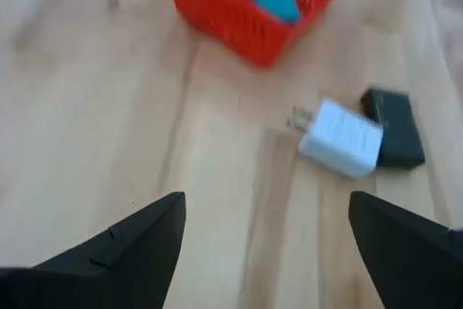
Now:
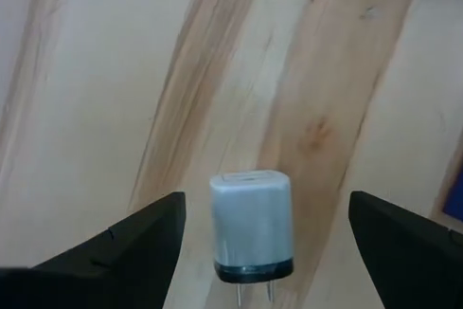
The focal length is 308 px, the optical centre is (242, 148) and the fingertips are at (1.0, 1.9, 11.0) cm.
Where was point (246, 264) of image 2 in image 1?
out of view
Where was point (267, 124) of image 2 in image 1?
[319, 290]
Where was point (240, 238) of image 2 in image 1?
out of view
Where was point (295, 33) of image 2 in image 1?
[318, 224]
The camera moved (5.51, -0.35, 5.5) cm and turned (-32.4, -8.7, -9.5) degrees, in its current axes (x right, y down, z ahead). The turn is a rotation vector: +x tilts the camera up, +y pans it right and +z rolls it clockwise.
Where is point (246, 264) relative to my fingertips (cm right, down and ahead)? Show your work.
Same point in image 1: out of view, so can't triangulate
Depth ≈ 10.0 cm
Right of the camera = (x - centre x) * depth / focal length = (246 - 242) * 10.0 / 308 = 0.1 cm
Down from the camera = (y - centre y) * depth / focal length = (264 - 148) * 10.0 / 308 = 3.8 cm
From the fingertips = (right, down, depth) - fingertips = (0.1, 3.8, 10.0) - (1.0, 1.9, 11.0) = (-0.9, 1.9, -1.0) cm
Would closing now pinch that exact spot? maybe
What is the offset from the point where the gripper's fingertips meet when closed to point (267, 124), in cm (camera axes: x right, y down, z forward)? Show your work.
Same point in image 1: (319, 290)
Lens distortion: small
Without the rotation = (319, 290) rotated by (32.4, 8.7, 9.5) degrees = (352, 123)
Disparity in x = 352 - 267 = 85 px
Pixels from centre = 352 - 242 = 110 px
Depth = (focal length * move right - pixels from centre * move ahead) / disparity = (308 * 5.51 - 110 * 5.5) / 85 = (1697.08 - 605) / 85 = 1092.08 / 85 = 12.8 cm
Right of the camera = (x - centre x) * depth / focal length = (267 - 242) * 12.8 / 308 = 1.0 cm
Down from the camera = (y - centre y) * depth / focal length = (124 - 148) * 12.8 / 308 = -1.0 cm
From the fingertips = (right, down, depth) - fingertips = (1.0, -1.0, 12.8) - (1.0, 1.9, 11.0) = (0.0, -2.9, 1.8) cm
Would closing now pinch that exact spot? no
